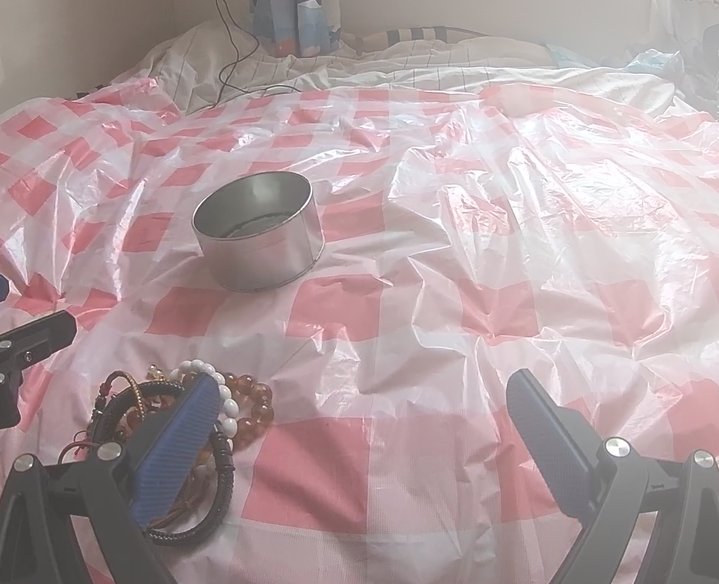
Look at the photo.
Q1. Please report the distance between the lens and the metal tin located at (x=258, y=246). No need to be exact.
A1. Roughly 23 cm

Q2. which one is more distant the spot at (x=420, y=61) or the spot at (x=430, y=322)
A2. The spot at (x=420, y=61)

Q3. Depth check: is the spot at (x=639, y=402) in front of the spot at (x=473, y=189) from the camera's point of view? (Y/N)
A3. Y

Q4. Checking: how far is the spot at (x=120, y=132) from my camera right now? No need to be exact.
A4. Roughly 46 cm

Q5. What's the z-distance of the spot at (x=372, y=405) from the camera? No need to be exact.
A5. Roughly 16 cm

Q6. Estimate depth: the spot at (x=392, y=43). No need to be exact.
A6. Roughly 85 cm

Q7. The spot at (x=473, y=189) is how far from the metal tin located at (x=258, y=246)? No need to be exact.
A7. Roughly 20 cm

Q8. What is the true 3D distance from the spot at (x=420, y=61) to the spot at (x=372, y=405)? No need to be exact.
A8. Roughly 86 cm

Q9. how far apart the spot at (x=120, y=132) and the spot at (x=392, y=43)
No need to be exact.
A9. Roughly 79 cm

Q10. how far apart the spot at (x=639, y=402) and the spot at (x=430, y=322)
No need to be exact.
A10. Roughly 13 cm

